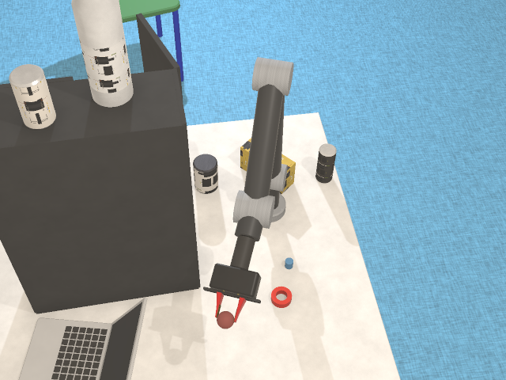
**Is the width of the roll of tape above 0.34 feet? Return a boolean.**
false

**Camera-wise, the roll of tape or the ball seen at (225, 320), which is closer?**
the ball

